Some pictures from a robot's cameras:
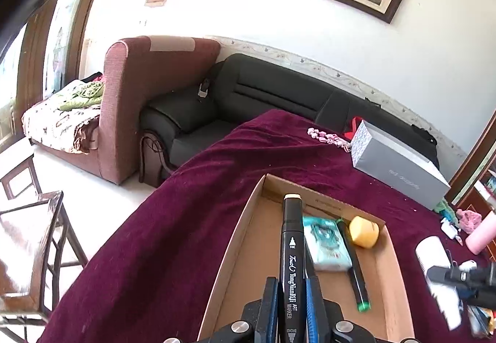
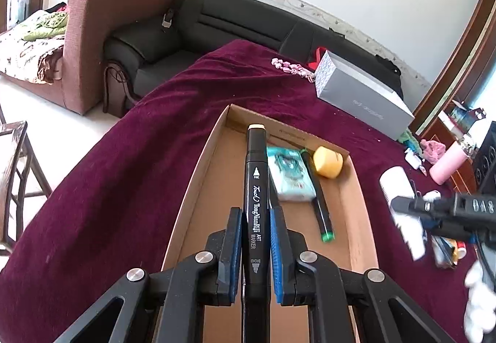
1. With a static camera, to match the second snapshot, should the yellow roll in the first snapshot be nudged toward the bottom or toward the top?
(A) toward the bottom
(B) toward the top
B
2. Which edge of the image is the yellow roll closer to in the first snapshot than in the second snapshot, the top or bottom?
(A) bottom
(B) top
A
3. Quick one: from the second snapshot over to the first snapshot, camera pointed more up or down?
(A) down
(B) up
B
